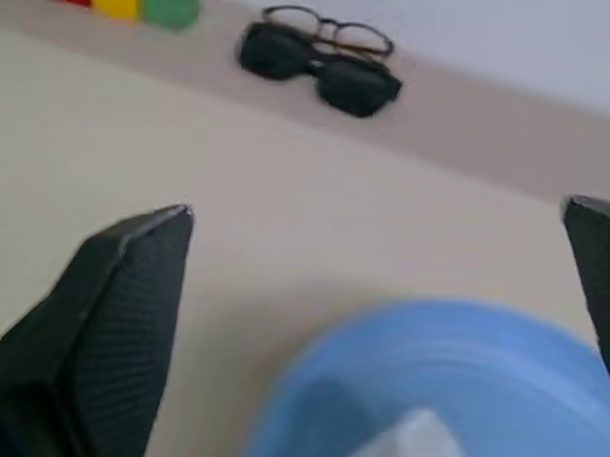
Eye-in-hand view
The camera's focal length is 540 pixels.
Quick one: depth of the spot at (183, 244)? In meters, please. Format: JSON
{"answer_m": 0.100}
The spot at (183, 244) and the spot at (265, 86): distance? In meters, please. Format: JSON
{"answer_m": 0.354}
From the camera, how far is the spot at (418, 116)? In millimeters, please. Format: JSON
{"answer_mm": 443}
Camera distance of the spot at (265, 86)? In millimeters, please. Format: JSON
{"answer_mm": 433}
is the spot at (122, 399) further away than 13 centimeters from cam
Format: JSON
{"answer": false}
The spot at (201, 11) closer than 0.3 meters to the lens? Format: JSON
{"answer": false}
